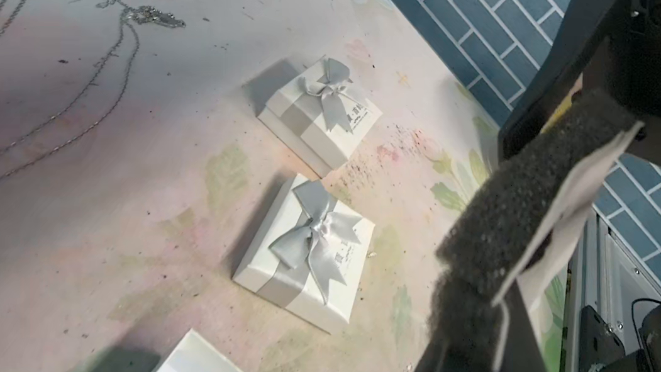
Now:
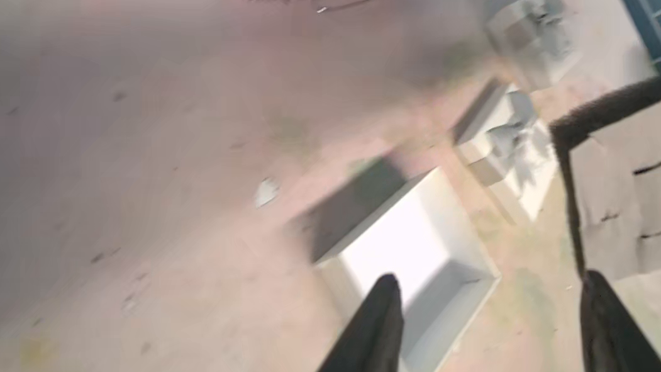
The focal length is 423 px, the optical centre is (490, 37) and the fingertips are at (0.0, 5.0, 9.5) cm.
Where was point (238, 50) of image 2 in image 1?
out of view
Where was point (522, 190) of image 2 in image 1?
[327, 292]
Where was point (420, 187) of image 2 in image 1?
[171, 363]
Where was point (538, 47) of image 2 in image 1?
[322, 125]
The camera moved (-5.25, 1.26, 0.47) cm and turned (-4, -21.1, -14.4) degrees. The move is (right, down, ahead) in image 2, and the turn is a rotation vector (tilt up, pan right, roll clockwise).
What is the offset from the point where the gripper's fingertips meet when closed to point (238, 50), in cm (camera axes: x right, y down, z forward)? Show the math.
In image 1: out of view, so can't triangulate
Depth ≈ 22.2 cm
Right of the camera = (x − centre x) × depth ÷ focal length = (238 − 490) × 22.2 ÷ 423 = -13.2 cm
Down from the camera = (y − centre y) × depth ÷ focal length = (50 − 37) × 22.2 ÷ 423 = 0.7 cm
Offset = (right, down, depth) − fingertips = (-13.2, 0.7, 22.2) − (0.0, 5.0, 9.5) = (-13.2, -4.3, 12.7) cm
Between the fingers? no
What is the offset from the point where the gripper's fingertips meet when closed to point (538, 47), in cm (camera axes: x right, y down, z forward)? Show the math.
In image 1: (322, 125)
Lens distortion: small
Corrected for the turn = (322, 125) rotated by (4, 21.1, 14.4) degrees = (474, 67)
Parallax in x = 474 − 538 = -64 px
Pixels from centre = 474 − 490 = -16 px
Depth = (focal length × move right − pixels from centre × move ahead) ÷ parallax = (423 × (-5.25) − (-16) × 0.47) ÷ (-64) = (-2220.75 − (-7.52)) ÷ (-64) = -2213.23 ÷ (-64) = 34.6 cm
Right of the camera = (x − centre x) × depth ÷ focal length = (538 − 490) × 34.6 ÷ 423 = 3.9 cm
Down from the camera = (y − centre y) × depth ÷ focal length = (47 − 37) × 34.6 ÷ 423 = 0.8 cm
Offset = (right, down, depth) − fingertips = (3.9, 0.8, 34.6) − (0.0, 5.0, 9.5) = (3.9, -4.2, 25.1) cm
Between the fingers? no
